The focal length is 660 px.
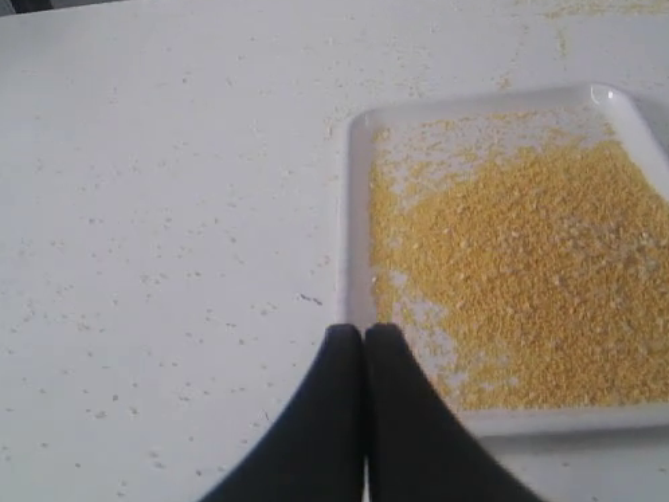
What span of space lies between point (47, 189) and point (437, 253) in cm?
27.6

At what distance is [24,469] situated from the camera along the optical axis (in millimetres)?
310

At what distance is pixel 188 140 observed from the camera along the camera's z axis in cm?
48.6

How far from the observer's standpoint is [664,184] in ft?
1.219

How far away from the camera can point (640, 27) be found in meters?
0.510

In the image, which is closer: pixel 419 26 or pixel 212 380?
pixel 212 380

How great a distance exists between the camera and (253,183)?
43.8cm

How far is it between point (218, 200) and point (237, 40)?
229 mm

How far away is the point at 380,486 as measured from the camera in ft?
0.249

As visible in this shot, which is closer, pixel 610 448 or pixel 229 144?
pixel 610 448

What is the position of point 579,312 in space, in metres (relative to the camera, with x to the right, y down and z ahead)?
(0.118, 0.029, 0.321)

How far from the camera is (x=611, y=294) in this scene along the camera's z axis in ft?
1.064

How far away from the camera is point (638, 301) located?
0.321 m

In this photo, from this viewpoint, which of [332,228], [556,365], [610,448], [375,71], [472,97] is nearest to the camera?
[610,448]

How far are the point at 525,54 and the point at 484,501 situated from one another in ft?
1.614

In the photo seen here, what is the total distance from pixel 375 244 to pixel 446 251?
41mm

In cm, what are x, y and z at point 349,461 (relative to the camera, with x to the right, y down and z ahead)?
(0.2, 2.4, 7.8)

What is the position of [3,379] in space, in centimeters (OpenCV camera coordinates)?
(-16.7, 6.4, 34.8)

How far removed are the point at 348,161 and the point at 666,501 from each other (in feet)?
0.846

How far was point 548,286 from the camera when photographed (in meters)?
0.334

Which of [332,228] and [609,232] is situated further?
[332,228]

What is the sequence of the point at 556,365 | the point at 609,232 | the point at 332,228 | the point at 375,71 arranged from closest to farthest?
the point at 556,365, the point at 609,232, the point at 332,228, the point at 375,71

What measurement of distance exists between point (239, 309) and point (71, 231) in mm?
140
